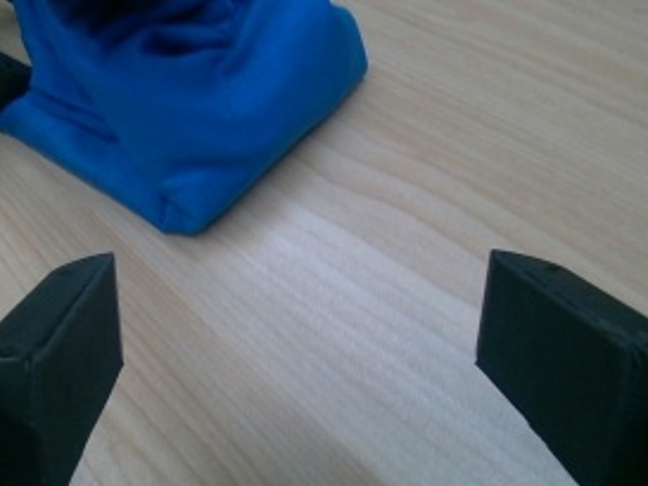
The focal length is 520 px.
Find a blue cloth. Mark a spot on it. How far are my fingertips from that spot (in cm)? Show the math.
Where the fingertips would meet: at (291, 276), depth ≈ 11.2 cm
Blue cloth: at (198, 55), depth ≈ 16.0 cm
Ahead = object depth - fingertip depth = 16.0 - 11.2 = 4.8 cm
Right of the fingertips ≈ -2.5 cm
Down from the fingertips ≈ -6.6 cm
Total distance = √(ahead² + right² + down²) = √(4.8² + (-2.5)² + (-6.6)²) = 8.5 cm
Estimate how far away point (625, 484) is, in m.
0.066
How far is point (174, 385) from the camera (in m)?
0.141
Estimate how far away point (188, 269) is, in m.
0.163
